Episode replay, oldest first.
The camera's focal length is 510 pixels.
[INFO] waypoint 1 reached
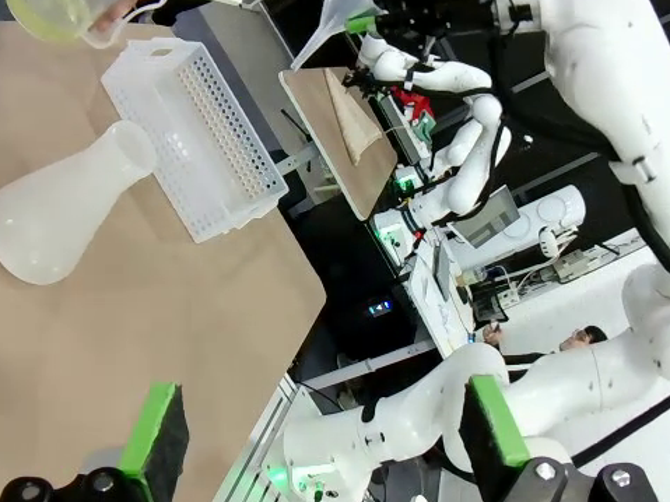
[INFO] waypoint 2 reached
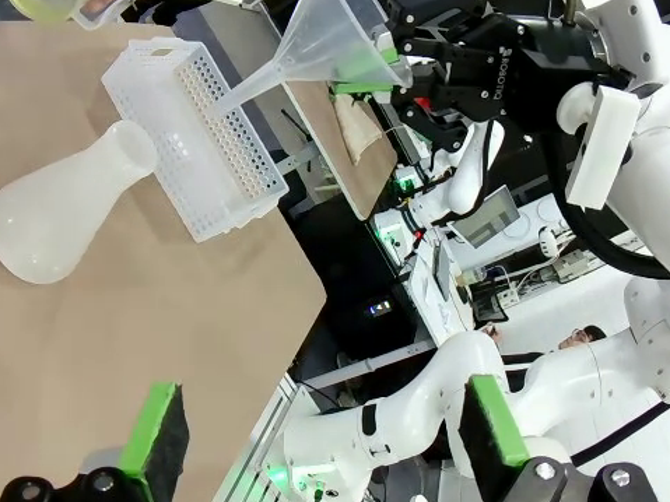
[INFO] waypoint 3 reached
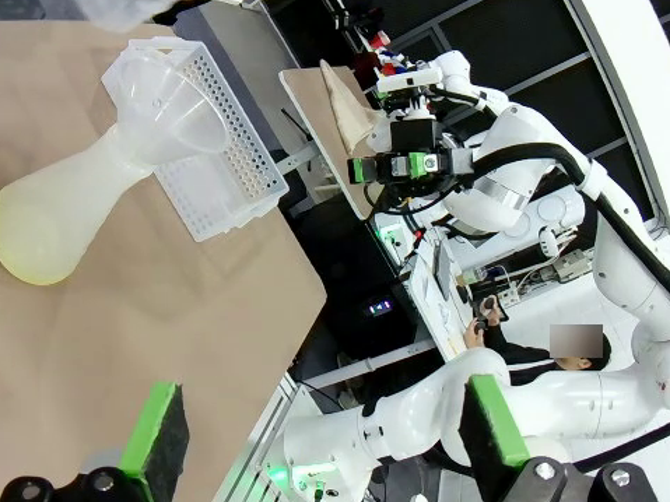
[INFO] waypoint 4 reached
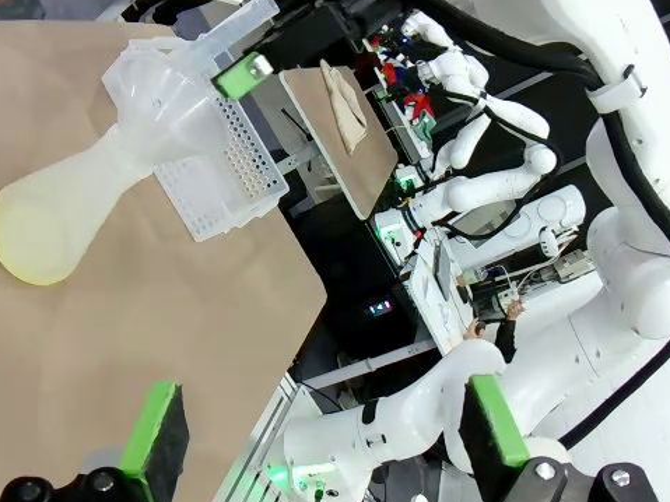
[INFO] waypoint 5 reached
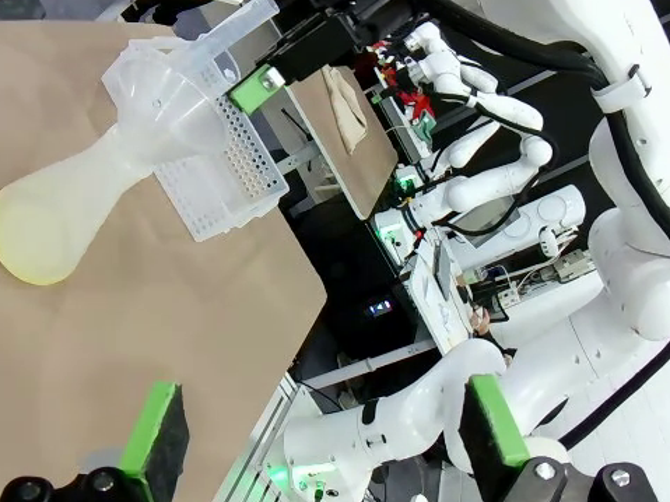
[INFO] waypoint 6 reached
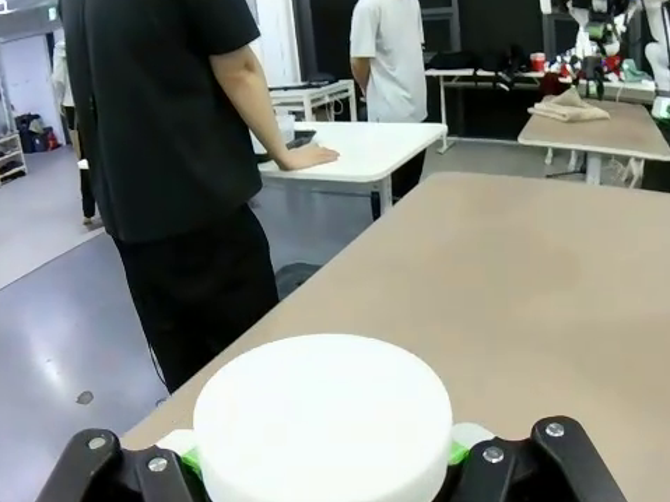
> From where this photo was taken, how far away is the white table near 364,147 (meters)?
1.40
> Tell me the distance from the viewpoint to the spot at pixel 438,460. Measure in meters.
0.09
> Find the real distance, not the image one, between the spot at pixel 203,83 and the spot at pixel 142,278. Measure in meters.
0.47
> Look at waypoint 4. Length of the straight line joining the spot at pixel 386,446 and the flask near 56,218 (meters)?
0.62
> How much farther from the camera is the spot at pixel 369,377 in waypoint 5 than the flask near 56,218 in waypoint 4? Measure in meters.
2.37
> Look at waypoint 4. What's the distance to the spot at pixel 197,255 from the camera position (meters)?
0.65
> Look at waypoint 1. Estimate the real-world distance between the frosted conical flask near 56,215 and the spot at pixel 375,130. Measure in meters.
2.25
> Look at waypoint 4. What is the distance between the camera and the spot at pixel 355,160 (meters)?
1.98
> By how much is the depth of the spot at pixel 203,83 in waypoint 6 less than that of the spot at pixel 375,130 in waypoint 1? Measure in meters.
1.51
